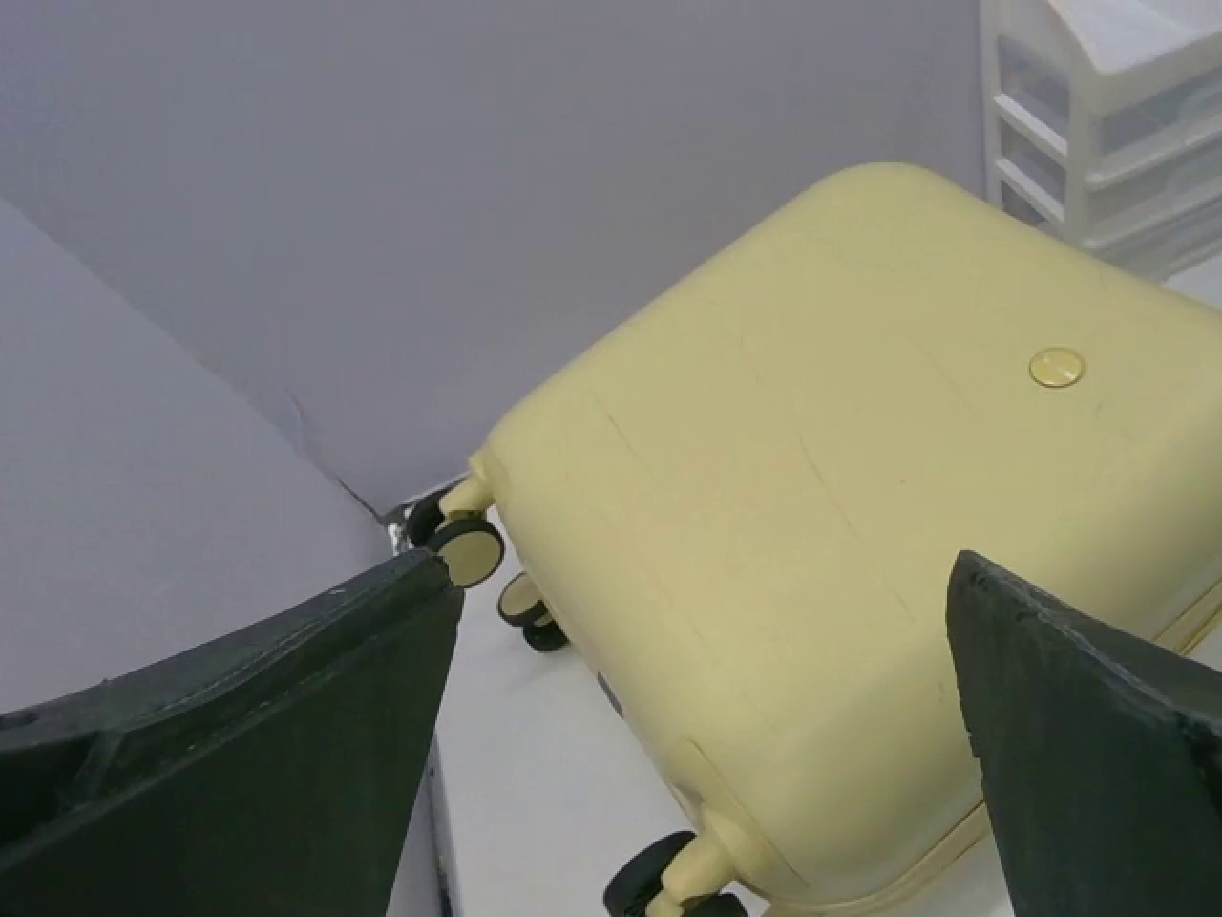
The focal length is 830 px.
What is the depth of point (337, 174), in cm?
60.2
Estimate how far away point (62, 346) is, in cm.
52.7
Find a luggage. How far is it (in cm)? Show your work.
Position in the image: (873, 480)
Edges: (624, 718), (1175, 294)
Span in the image = sqrt((1175 - 624)^2 + (718 - 294)^2) = 695 px
Actual span ≈ 37.0 cm
Distance = focal length * actual span / span in the image = 830 * 37.0 / 695 = 44.2 cm
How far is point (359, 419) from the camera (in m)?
0.76
